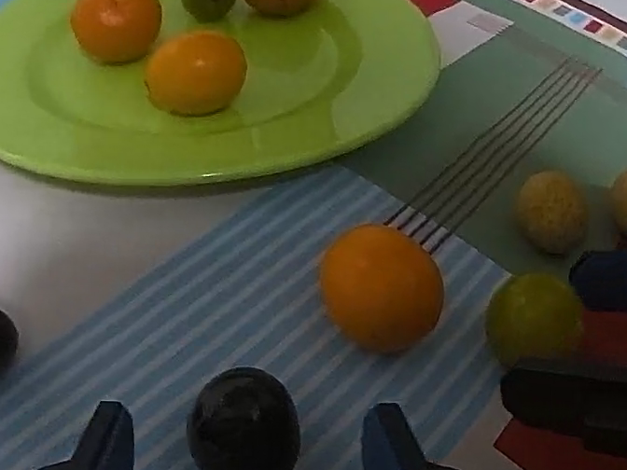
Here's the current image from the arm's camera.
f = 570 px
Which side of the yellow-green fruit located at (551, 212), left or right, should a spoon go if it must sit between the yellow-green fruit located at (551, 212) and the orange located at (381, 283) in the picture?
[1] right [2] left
2
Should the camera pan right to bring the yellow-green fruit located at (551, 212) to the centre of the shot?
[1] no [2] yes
2
